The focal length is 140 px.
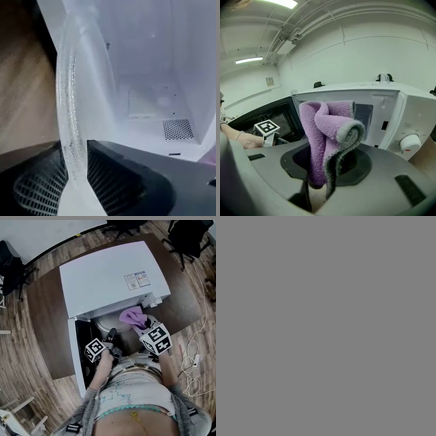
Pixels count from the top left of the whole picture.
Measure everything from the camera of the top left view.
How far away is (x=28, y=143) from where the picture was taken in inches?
5.33

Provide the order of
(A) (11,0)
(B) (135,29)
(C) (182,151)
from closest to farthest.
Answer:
(A) (11,0) < (C) (182,151) < (B) (135,29)

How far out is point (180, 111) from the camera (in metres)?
0.318

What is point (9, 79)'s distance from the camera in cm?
10.5

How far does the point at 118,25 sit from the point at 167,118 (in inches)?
10.88

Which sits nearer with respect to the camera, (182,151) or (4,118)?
(4,118)

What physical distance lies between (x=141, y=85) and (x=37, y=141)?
0.326 meters

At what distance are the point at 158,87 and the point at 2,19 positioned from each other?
0.379 meters

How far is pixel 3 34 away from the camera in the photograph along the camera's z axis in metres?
0.090

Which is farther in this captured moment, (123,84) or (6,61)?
(123,84)

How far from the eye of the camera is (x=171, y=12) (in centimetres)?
30.0

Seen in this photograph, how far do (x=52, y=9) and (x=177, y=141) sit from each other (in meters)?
0.302

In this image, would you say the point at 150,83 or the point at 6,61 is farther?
the point at 150,83

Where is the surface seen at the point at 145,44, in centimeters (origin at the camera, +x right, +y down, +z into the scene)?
(12.0, -18.1, 39.2)

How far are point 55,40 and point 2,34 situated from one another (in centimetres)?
6.2

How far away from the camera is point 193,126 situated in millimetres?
285

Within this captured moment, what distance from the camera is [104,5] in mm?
311

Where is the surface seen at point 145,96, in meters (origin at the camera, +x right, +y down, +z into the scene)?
(0.099, -0.027, 0.370)

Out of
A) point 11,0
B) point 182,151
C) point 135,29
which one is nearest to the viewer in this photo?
point 11,0

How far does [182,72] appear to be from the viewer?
1.180 ft

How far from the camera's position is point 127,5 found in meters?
0.315

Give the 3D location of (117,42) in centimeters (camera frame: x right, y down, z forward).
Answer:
(3.4, -19.5, 39.5)

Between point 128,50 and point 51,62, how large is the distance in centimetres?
30.3
